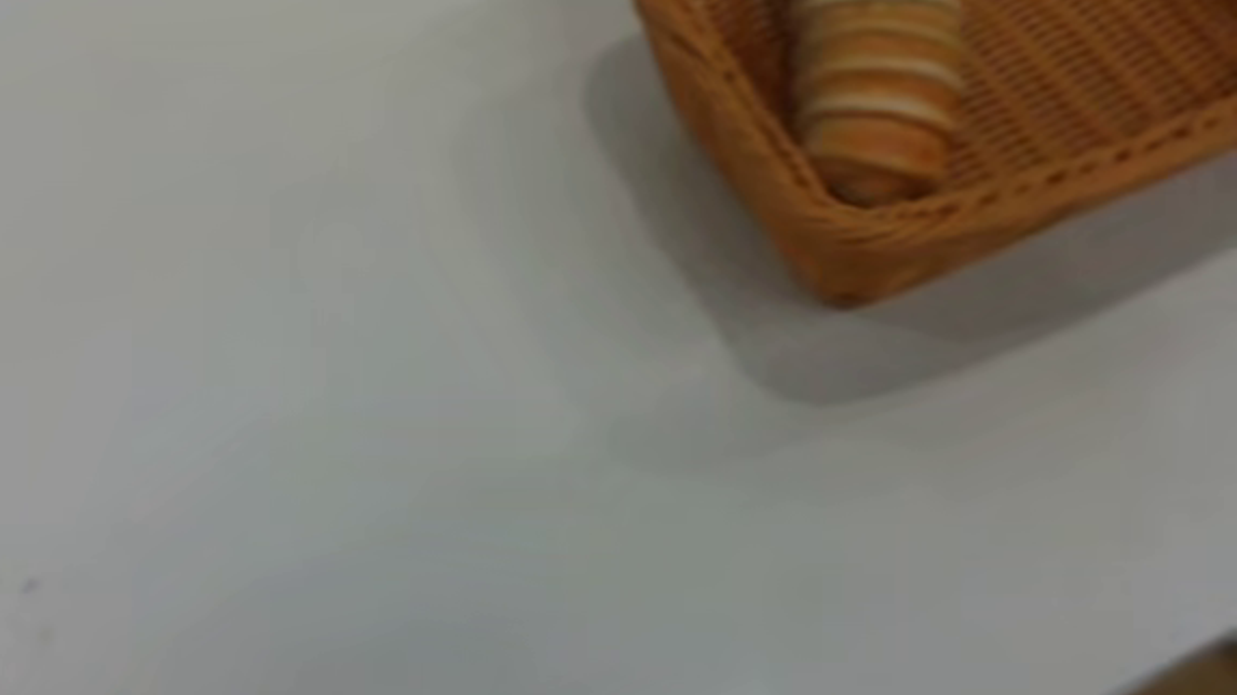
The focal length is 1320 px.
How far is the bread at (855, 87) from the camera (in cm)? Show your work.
Physical size ≈ 6.3 cm
Edge pixels: (793, 87), (963, 87)
Apparent size = 963 − 793 = 170 px
Distance = focal length × physical size / apparent size = 1320 × 6.3 / 170 = 48.9 cm
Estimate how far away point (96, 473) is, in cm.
49.1
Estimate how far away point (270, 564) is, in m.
0.470
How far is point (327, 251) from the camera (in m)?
0.535
